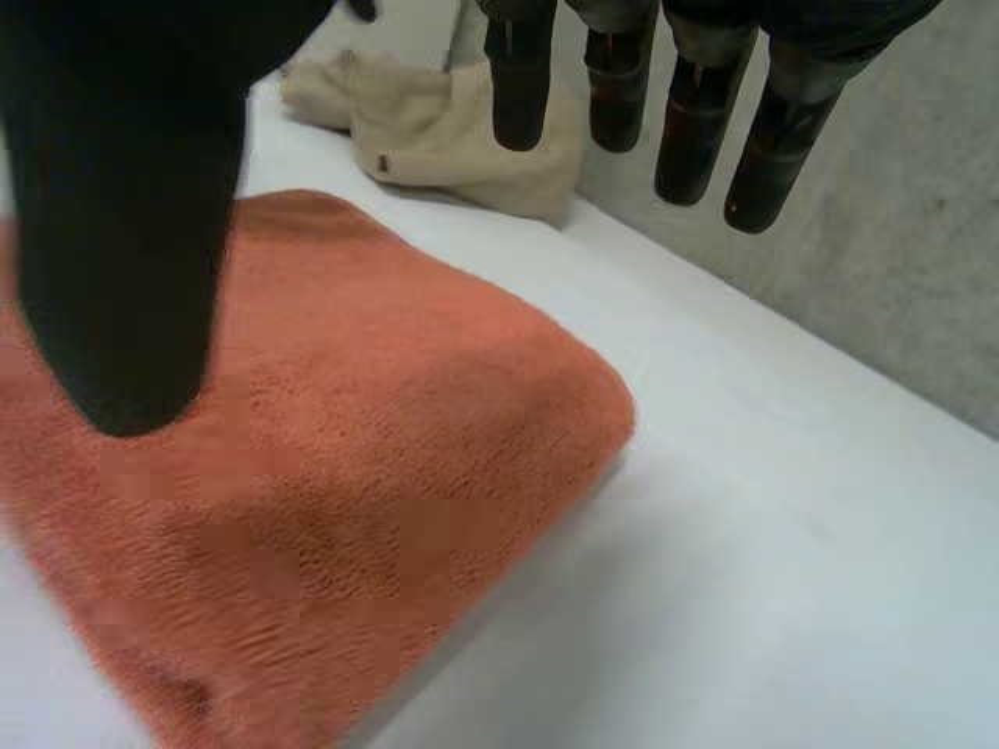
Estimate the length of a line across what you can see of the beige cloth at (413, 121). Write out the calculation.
Real size ≈ 29.7 cm
Edges: (281, 95), (580, 155)
Size in the image = √((580 − 281)² + (155 − 95)²) = 305 px
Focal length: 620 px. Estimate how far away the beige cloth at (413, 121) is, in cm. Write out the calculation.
Depth = focal length × real size / size in the image = 620 × 29.7 / 305 = 60.4 cm
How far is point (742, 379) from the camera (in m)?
0.434
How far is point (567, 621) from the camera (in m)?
0.204
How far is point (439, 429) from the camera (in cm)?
19.9
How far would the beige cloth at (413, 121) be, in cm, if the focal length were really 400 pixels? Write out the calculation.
Depth = focal length × real size / size in the image = 400 × 29.7 / 305 = 39.0 cm
